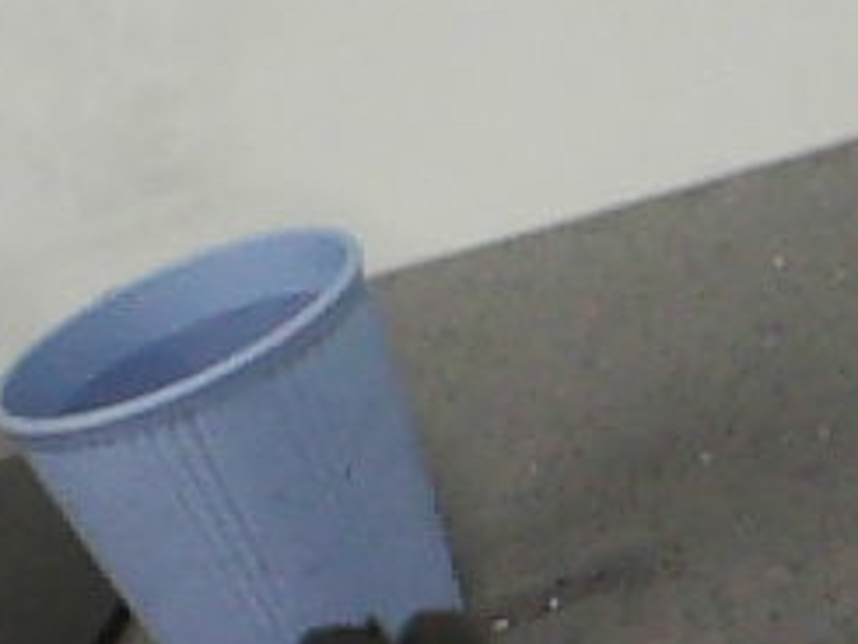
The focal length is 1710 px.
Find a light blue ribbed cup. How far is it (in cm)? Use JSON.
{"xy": [239, 481], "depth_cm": 32.0}
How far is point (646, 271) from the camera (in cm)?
57.2
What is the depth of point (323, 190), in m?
0.656
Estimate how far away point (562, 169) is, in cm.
63.6
